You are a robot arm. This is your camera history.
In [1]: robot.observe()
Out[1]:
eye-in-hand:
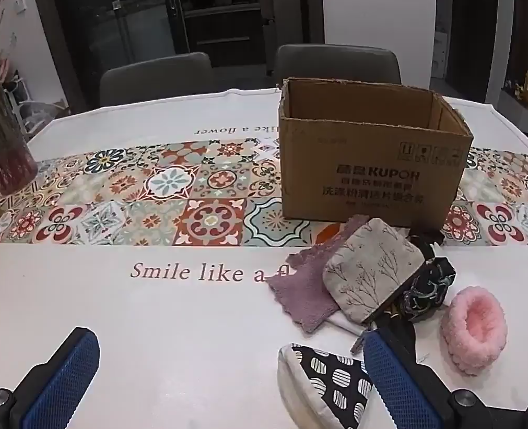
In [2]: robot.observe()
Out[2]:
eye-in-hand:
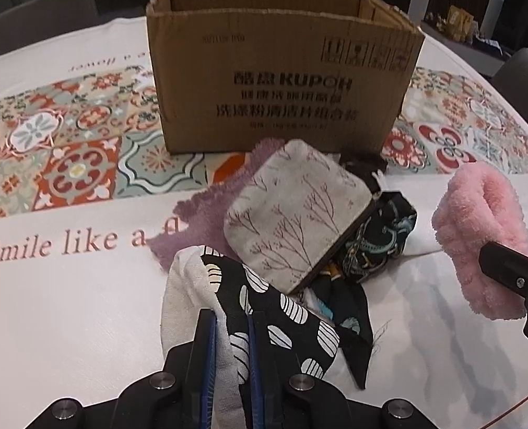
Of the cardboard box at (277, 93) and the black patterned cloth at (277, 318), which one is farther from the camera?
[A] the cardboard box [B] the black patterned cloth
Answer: A
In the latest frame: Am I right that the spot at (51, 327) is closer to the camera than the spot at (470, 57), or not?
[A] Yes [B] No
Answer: A
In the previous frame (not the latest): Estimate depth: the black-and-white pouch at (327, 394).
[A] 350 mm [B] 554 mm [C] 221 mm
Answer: C
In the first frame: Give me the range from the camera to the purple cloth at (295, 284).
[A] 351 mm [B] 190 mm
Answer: A
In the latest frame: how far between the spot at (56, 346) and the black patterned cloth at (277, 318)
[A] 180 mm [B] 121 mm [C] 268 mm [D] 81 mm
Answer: A
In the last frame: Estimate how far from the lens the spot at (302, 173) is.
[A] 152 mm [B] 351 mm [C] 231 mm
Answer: C
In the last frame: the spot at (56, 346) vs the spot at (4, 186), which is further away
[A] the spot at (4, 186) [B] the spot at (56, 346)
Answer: A
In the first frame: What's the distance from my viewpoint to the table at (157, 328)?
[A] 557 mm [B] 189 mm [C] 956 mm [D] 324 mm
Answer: D
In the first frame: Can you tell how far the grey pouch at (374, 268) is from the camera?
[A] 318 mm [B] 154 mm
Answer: A
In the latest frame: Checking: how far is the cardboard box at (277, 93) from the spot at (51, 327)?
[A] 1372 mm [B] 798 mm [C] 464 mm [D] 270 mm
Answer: D
